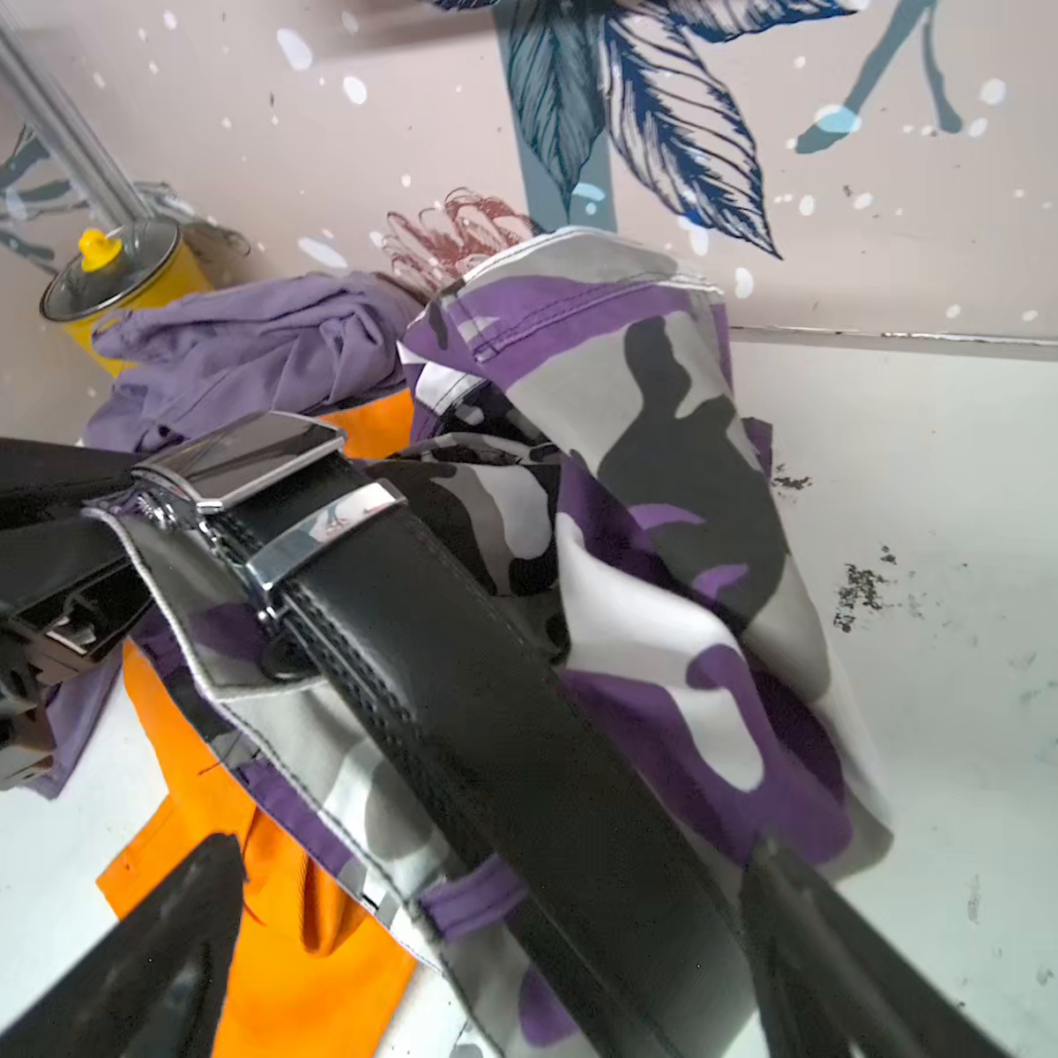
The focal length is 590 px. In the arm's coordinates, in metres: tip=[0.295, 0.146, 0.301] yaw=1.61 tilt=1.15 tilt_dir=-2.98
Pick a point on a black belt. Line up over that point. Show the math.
Black belt: pixel (521, 780)
Where the gripper would land: (538, 899)
Error right in the picture ≈ -0.001 m
Error up in the picture ≈ 0.020 m
Picture right, in the arm's axes = (cos(yaw), sin(yaw)) = (cos(1.61), sin(1.61)) = (-0.039, 0.999)
Picture up, in the arm's axes = (-sin(yaw), cos(yaw)) = (-0.999, -0.039)
Move = error right × picture right + error up × picture up = -0.001 × (-0.039, 0.999) + 0.020 × (-0.999, -0.039) = (-0.020, -0.002) m
New position = tip + move = (0.295, 0.146) + (-0.020, -0.002) = (0.275, 0.144) m
Length of the move = √((-0.020)² + (-0.002)²) = 0.02010 m
Lined up before the move (within 0.02 m)? 0.02010 ≥ 0.02, so no
